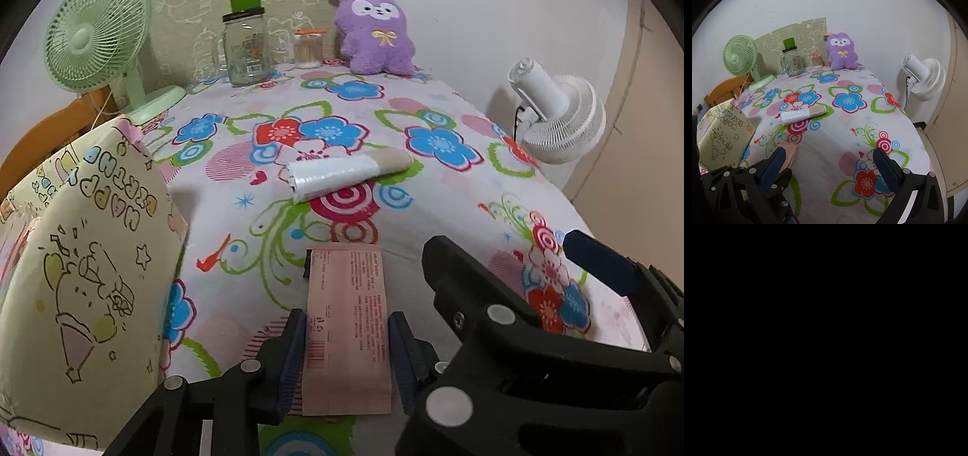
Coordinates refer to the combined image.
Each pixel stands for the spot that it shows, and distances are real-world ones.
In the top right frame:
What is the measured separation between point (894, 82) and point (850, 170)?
2.334 feet

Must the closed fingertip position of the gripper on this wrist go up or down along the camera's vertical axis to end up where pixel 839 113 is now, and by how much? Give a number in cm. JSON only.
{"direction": "up", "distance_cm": 4.6}

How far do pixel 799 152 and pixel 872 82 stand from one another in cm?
29.8

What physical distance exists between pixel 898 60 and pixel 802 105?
2.142ft

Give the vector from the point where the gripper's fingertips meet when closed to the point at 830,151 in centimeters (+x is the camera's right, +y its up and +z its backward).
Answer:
(0.2, -1.5, -2.6)

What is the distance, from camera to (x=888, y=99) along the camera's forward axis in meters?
0.233

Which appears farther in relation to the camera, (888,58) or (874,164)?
(888,58)

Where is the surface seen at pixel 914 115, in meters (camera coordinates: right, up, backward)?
(0.863, 0.031, -0.812)

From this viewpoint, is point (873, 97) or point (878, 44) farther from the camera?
point (878, 44)

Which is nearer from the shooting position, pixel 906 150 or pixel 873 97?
pixel 906 150

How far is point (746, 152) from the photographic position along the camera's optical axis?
6.53 inches

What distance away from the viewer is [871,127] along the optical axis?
0.178 meters

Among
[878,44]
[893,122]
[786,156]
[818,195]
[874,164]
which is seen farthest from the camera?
[878,44]

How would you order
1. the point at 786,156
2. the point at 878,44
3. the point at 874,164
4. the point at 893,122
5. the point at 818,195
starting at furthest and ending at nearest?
the point at 878,44 > the point at 893,122 > the point at 786,156 > the point at 874,164 > the point at 818,195

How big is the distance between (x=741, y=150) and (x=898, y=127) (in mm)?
317

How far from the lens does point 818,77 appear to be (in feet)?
1.264

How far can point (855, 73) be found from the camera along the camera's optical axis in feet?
1.250

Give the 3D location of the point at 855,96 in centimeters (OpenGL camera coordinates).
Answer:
(6.8, 5.4, -25.7)

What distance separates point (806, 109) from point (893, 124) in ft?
0.576

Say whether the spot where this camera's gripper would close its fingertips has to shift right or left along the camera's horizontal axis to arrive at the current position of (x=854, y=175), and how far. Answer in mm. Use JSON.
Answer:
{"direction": "right", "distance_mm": 32}

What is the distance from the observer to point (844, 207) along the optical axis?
0.093 m

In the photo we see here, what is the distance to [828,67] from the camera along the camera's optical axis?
0.482 m

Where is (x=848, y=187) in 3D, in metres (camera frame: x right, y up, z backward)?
(0.025, -0.088, -0.113)

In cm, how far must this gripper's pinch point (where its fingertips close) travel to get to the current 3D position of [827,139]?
4.5

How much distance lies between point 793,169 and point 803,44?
1.927 feet

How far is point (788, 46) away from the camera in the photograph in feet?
1.191

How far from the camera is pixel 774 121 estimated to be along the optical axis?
0.227m
